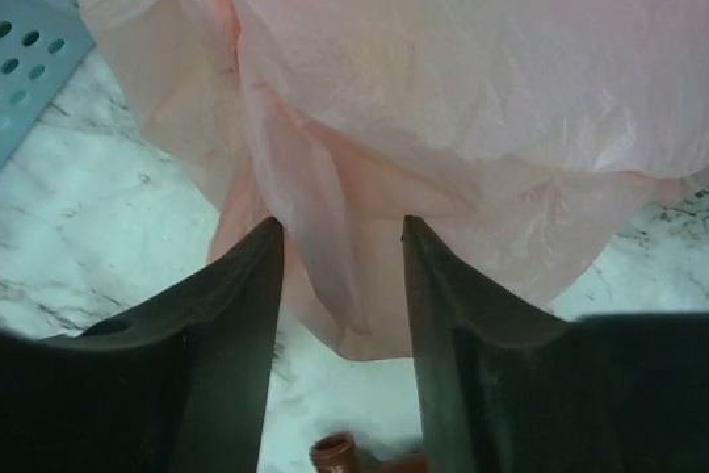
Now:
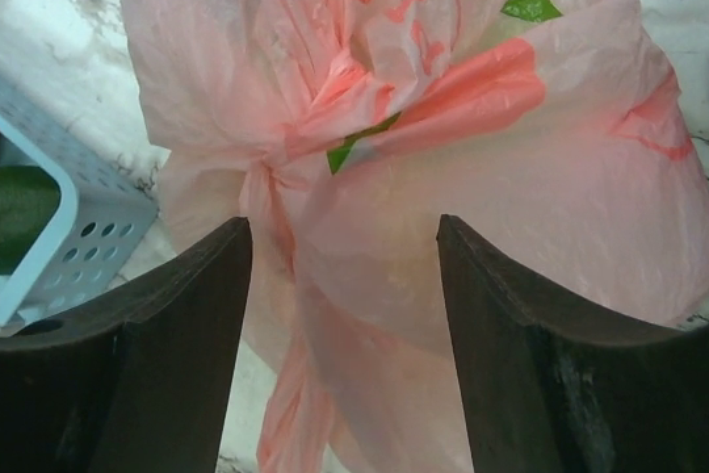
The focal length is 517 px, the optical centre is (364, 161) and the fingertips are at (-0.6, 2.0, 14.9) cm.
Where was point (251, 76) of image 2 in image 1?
out of view
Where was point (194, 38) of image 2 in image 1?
out of view
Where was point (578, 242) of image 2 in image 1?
[606, 47]
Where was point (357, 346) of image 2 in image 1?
[308, 157]
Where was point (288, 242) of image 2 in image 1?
[231, 26]
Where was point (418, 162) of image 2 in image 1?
out of view
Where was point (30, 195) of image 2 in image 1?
out of view
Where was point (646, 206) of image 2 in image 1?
[697, 18]
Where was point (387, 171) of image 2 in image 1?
out of view
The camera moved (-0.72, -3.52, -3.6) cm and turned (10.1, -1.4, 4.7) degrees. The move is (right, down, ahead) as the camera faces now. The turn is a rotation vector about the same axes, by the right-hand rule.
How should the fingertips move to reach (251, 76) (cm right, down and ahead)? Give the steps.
Match in image 1: out of view, so can't triangulate
Depth by eye ≈ 15.5 cm
Right of the camera = (x - centre x) × depth / focal length = (251 - 364) × 15.5 / 517 = -3.4 cm
Down from the camera = (y - centre y) × depth / focal length = (76 - 161) × 15.5 / 517 = -2.5 cm
Offset = (right, down, depth) - fingertips = (-3.4, -2.5, 15.5) - (-0.6, 2.0, 14.9) = (-2.8, -4.5, 0.6) cm
Would closing now pinch that exact spot? no
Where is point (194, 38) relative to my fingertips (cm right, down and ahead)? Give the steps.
Match in image 1: out of view, so can't triangulate
Depth by eye ≈ 16.1 cm
Right of the camera = (x - centre x) × depth / focal length = (194 - 364) × 16.1 / 517 = -5.3 cm
Down from the camera = (y - centre y) × depth / focal length = (38 - 161) × 16.1 / 517 = -3.8 cm
Offset = (right, down, depth) - fingertips = (-5.3, -3.8, 16.1) - (-0.6, 2.0, 14.9) = (-4.7, -5.8, 1.2) cm
Would closing now pinch that exact spot? no
